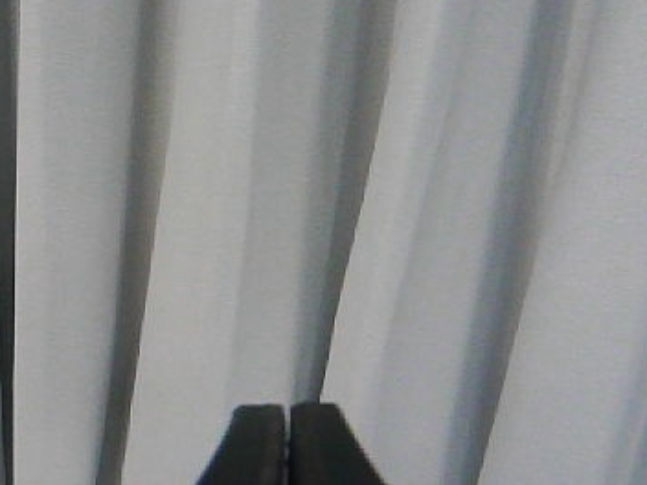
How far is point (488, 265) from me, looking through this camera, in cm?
Roughly 57 centimetres.
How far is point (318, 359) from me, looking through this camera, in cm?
Roughly 61 centimetres.
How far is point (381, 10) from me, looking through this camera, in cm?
Roughly 54 centimetres.
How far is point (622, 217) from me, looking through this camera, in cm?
Roughly 53 centimetres.
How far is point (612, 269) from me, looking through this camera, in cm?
Roughly 54 centimetres.
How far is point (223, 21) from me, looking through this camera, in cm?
Roughly 52 centimetres.
